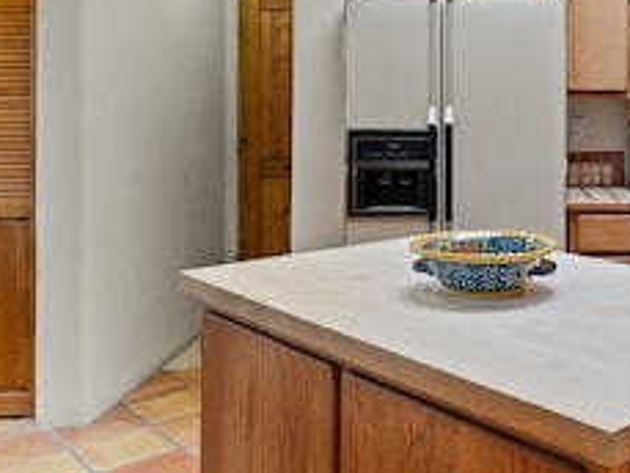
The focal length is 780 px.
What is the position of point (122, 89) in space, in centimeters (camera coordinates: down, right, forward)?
(-68, -81, 379)

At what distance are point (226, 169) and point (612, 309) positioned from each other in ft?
13.6

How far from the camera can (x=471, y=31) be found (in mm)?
2927

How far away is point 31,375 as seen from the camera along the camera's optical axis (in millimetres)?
3796

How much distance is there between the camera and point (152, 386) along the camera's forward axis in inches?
163

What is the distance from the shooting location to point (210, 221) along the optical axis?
511 centimetres

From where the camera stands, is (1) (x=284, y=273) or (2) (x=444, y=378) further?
(1) (x=284, y=273)

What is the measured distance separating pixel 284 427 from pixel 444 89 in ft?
5.62

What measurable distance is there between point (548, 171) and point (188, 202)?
2.32 meters

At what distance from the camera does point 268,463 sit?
1.71m

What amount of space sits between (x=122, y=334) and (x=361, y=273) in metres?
2.29

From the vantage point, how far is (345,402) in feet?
4.77

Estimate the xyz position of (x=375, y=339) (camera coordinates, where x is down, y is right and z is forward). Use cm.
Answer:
(17, 11, 138)

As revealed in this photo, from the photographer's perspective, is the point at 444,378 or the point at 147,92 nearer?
the point at 444,378

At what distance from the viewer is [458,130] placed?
2982 mm

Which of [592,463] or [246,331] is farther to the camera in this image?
[246,331]

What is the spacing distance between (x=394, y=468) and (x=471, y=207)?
1.80 metres

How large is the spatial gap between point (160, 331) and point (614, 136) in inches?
97.4

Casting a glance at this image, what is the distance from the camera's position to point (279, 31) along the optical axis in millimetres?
5224

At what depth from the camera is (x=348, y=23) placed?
10.0ft

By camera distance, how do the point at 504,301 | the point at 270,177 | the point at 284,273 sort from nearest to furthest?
the point at 504,301, the point at 284,273, the point at 270,177

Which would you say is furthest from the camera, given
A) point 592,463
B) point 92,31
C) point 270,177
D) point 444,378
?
point 270,177

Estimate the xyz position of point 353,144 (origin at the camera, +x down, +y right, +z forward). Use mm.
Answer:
(-367, 161, 3128)
